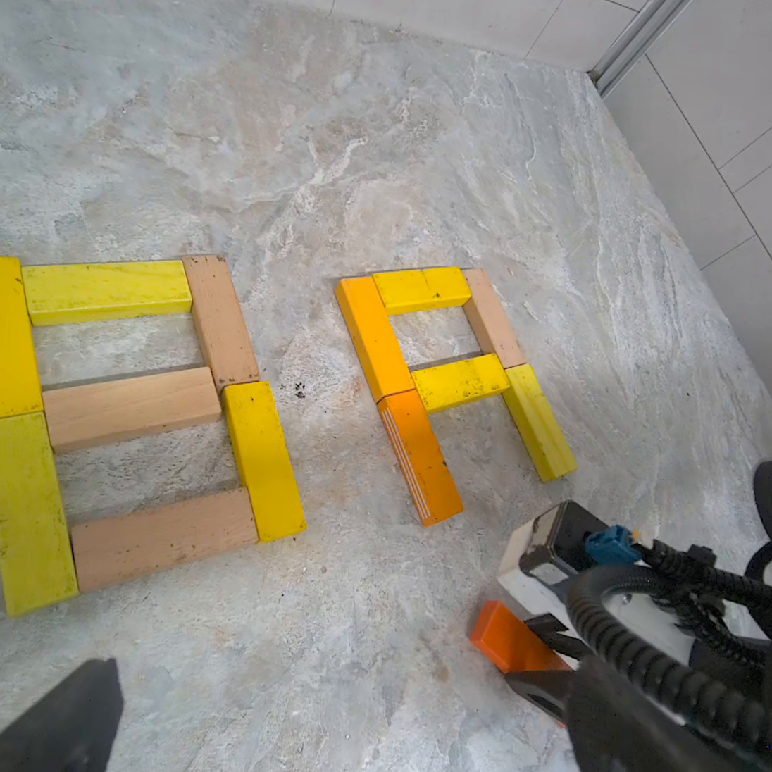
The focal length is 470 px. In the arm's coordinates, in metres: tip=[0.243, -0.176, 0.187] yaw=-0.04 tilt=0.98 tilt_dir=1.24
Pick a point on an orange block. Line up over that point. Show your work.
Orange block: at (506, 636)
Where the gripper would land: (210, 660)
Gap right in the picture ≈ 0.175 m
Gap up in the picture ≈ 0.010 m
Picture right, in the arm's axes = (cos(yaw), sin(yaw)) = (cos(-0.04), sin(-0.04)) = (0.999, -0.040)
Picture up, in the arm's axes = (-sin(yaw), cos(yaw)) = (0.040, 0.999)
Move = gap right · picture right + gap up · picture up = 0.175 · (0.999, -0.040) + 0.010 · (0.040, 0.999) = (0.175, 0.003) m
Goal = tip + move = (0.243, -0.176) + (0.175, 0.003) = (0.418, -0.173) m
Distance to move = √(0.175² + 0.003²) = 0.175 m
Lined up already (within 0.02 m)? 0.175 ≥ 0.02, so no
